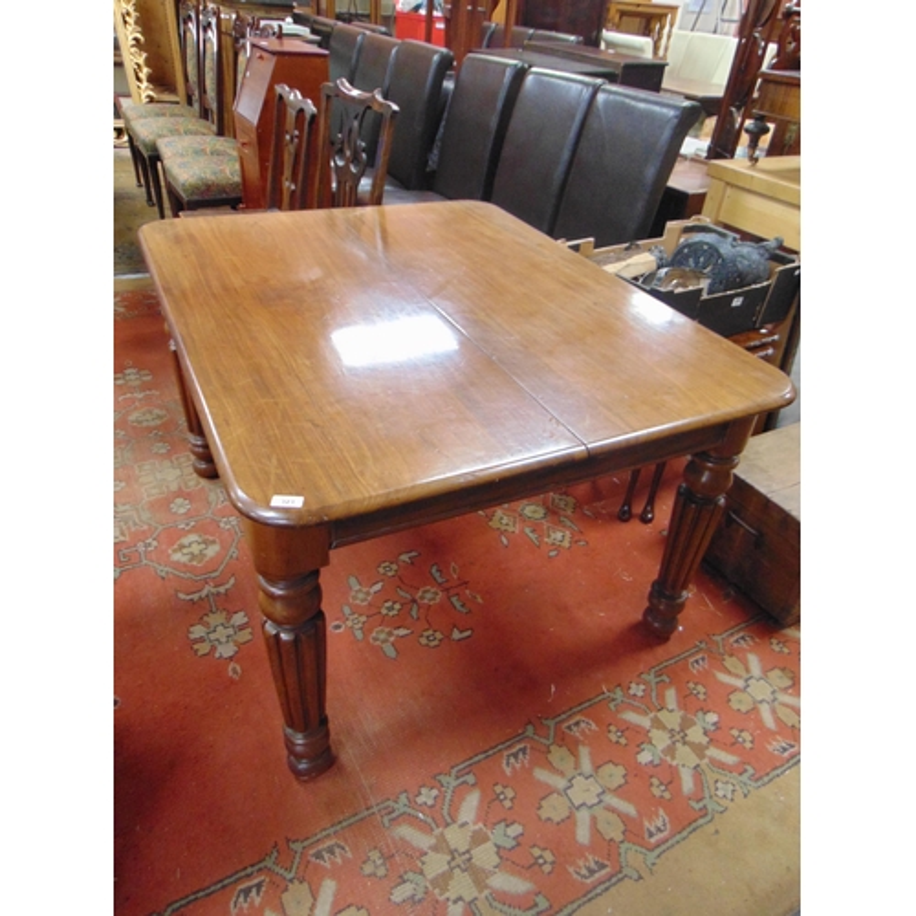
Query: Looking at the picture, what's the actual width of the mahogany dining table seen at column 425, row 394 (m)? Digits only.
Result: 1.07
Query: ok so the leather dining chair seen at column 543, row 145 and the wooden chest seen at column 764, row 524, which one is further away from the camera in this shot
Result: leather dining chair
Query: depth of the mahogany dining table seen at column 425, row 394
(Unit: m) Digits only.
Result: 1.48
